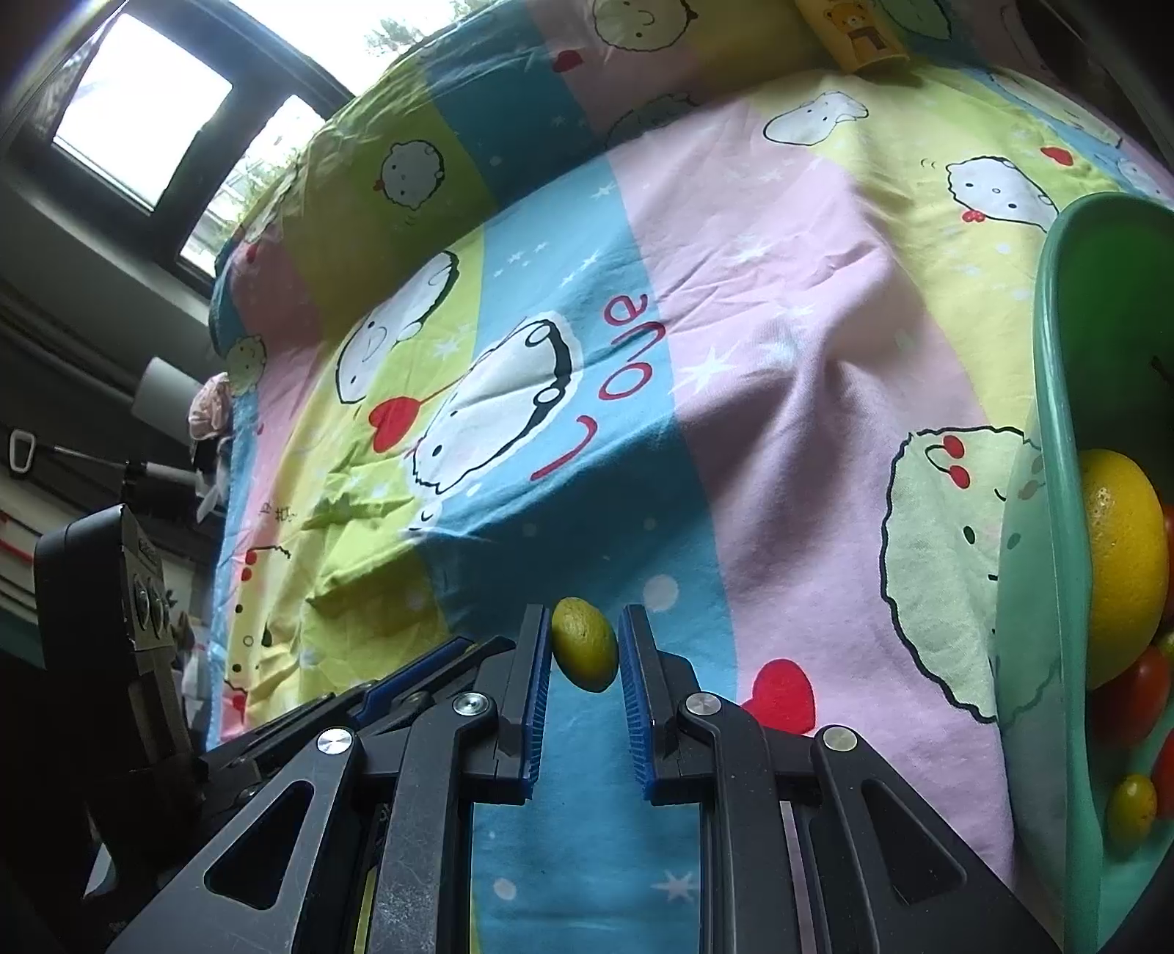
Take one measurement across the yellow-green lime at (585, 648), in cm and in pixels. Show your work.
True size ≈ 2.7 cm
Edge pixels: (575, 597), (594, 693)
Apparent size = √((594 − 575)² + (693 − 597)²) = 98 px
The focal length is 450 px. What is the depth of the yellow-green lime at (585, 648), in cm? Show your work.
Depth = focal length × true size / apparent size = 450 × 2.7 / 98 = 12.4 cm
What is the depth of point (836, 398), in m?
0.111
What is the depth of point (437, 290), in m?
0.318
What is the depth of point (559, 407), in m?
0.186
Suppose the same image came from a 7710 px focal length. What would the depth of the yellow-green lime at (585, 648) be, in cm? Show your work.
Depth = focal length × true size / apparent size = 7710 × 2.7 / 98 = 212.4 cm
